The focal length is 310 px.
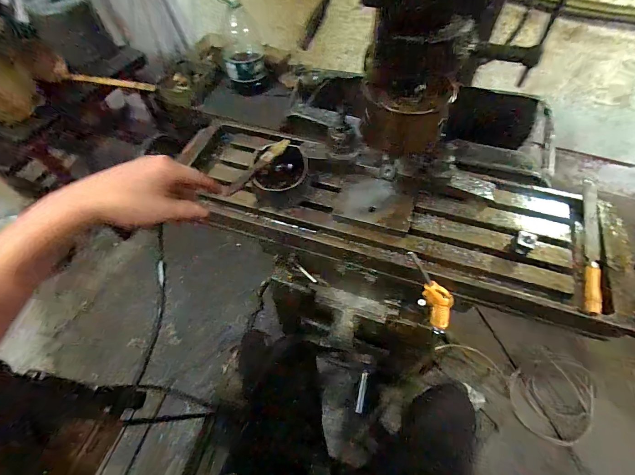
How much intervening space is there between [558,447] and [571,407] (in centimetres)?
14.6

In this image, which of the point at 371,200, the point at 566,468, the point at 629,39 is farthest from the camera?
the point at 629,39

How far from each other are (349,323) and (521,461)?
3.076 ft

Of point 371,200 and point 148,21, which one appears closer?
point 371,200

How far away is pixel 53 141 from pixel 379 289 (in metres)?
1.009

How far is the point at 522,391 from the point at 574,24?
55.77 inches

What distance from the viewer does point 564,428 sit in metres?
1.107

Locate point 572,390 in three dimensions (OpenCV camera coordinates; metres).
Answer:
(0.936, 0.564, 1.148)

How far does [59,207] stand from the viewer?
26.4cm

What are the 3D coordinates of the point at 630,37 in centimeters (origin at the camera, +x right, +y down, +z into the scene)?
(113.8, -72.9, 116.6)

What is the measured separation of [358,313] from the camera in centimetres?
64.2

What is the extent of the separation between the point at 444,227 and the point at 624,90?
1336mm

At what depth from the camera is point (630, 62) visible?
1205 mm

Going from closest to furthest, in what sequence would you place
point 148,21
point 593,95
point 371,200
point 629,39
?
point 371,200 < point 629,39 < point 593,95 < point 148,21

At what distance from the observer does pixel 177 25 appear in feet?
5.915

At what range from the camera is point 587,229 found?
530 millimetres

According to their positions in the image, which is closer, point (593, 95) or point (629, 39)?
point (629, 39)

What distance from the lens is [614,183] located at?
1.611 metres

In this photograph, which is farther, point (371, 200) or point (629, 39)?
point (629, 39)

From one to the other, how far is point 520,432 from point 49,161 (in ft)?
5.711

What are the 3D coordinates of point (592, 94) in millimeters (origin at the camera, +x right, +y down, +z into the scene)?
(1158, -603, 1341)

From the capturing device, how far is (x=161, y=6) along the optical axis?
1.766 metres

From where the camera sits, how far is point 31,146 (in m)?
0.845
